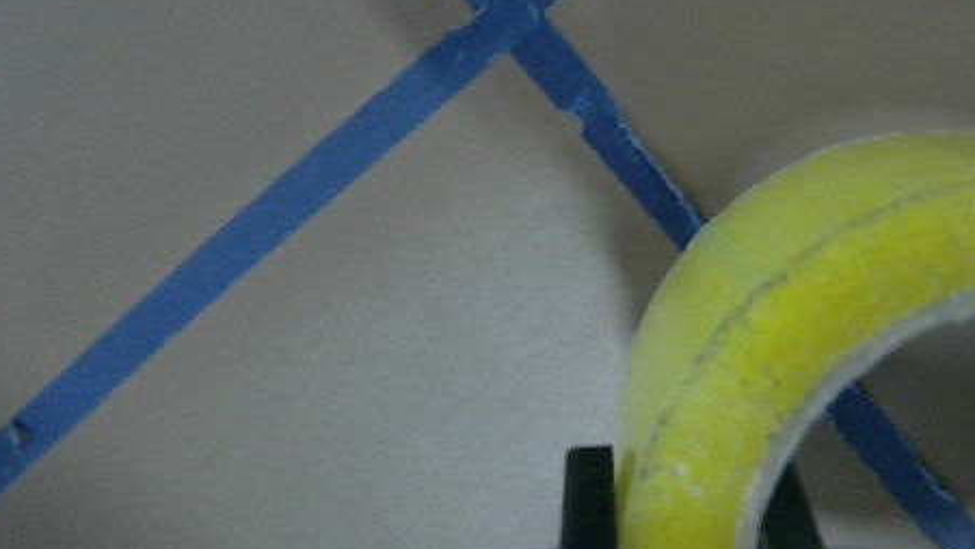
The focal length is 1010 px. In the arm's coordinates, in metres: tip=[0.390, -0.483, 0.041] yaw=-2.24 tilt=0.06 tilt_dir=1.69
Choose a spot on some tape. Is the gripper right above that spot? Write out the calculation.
Tape: pixel (878, 243)
Spot straight below the gripper: (675, 508)
Error right in the picture ~ 0.026 m
Error up in the picture ~ 0.050 m
Picture right, in the arm's axes = (cos(yaw), sin(yaw)) = (cos(-2.24), sin(-2.24)) = (-0.620, -0.784)
Picture up, in the arm's axes = (-sin(yaw), cos(yaw)) = (0.784, -0.620)
Move = error right * picture right + error up * picture up = 0.026 * (-0.620, -0.784) + 0.050 * (0.784, -0.620) = (0.023, -0.051) m
Target = tip + move = (0.390, -0.483) + (0.023, -0.051) = (0.413, -0.534) m
Length of the move = sqrt(0.023**2 + (-0.051)**2) = 0.056 m
Lined up (within 0.02 m)? 0.056 >= 0.02, so no
